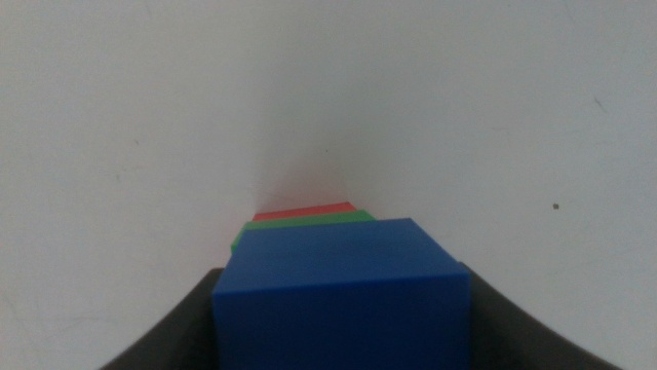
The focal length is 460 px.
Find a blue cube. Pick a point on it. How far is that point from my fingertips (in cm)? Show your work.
Where the fingertips would meet: pixel (343, 306), depth ≈ 11.9 cm
Blue cube: pixel (341, 296), depth ≈ 10.3 cm
Forward = object depth − fingertip depth = 10.3 − 11.9 = -1.6 cm
Right of the fingertips ≈ -0.1 cm
Down from the fingertips ≈ -0.6 cm
Distance = √(forward² + right² + down²) = √((-1.6)² + (-0.1)² + (-0.6)²) = 1.7 cm
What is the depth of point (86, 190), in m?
0.24
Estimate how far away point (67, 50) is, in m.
0.23
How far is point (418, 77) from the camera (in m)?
0.26
